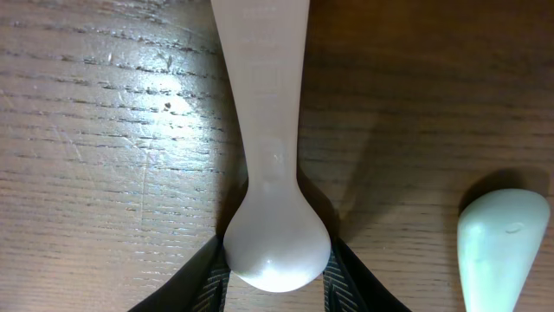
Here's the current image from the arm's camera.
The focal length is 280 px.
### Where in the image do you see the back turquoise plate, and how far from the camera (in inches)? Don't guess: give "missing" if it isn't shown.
missing

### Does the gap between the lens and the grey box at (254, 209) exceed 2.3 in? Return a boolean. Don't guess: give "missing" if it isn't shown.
missing

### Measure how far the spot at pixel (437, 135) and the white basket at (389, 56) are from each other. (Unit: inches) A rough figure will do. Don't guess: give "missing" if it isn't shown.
missing

